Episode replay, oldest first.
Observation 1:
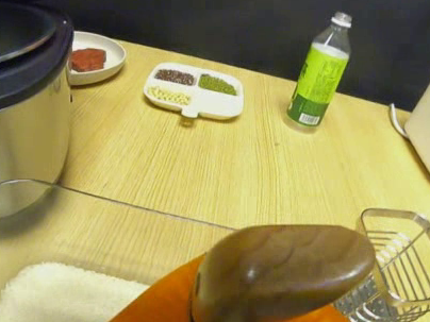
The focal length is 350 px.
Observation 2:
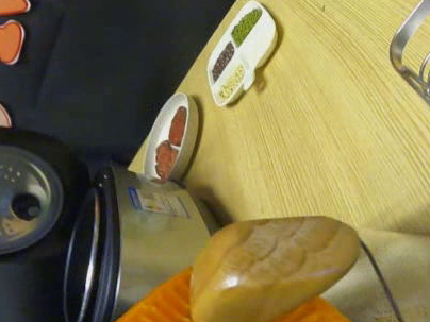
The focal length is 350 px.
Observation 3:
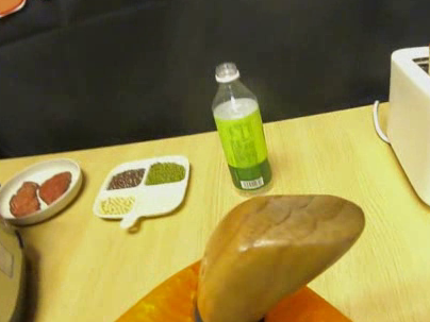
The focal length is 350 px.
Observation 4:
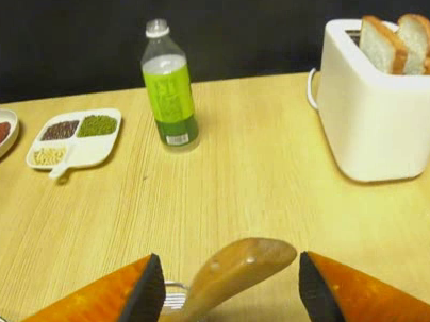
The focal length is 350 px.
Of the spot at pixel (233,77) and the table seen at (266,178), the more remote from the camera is the spot at pixel (233,77).
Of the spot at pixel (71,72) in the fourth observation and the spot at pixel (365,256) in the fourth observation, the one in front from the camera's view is the spot at pixel (365,256) in the fourth observation.
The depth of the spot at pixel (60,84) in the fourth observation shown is 28.5 inches.
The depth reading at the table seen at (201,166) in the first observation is 16.1 inches.
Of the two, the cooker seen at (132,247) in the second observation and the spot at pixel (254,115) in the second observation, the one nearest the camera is the cooker seen at (132,247) in the second observation.
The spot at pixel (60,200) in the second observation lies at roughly 16.8 inches from the camera.
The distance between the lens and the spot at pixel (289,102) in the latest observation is 22.7 inches.
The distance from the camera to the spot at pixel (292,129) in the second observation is 14.2 inches.
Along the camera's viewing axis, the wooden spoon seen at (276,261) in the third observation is 3.2 inches out.
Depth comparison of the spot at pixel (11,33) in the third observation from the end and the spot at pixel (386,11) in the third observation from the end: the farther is the spot at pixel (11,33) in the third observation from the end.
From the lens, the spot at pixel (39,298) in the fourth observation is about 12.8 inches away.
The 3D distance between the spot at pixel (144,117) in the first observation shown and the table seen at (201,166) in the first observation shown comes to 5.1 inches.
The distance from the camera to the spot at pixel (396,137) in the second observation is 9.2 inches.
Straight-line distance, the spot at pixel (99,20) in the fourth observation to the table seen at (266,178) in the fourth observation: 19.3 inches.
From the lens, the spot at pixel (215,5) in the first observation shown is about 26.0 inches away.
